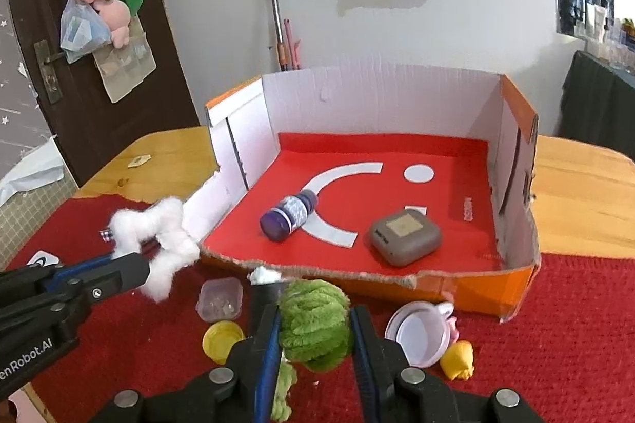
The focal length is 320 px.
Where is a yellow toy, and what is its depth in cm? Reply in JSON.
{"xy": [457, 361], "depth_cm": 15.8}
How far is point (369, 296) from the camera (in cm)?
21.7
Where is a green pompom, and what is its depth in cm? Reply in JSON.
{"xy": [315, 331], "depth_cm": 10.0}
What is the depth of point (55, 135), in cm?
81.7
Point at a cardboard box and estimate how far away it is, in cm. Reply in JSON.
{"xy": [349, 128], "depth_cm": 35.6}
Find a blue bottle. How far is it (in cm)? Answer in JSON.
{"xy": [292, 211], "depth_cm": 26.6}
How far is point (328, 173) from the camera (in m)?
0.349
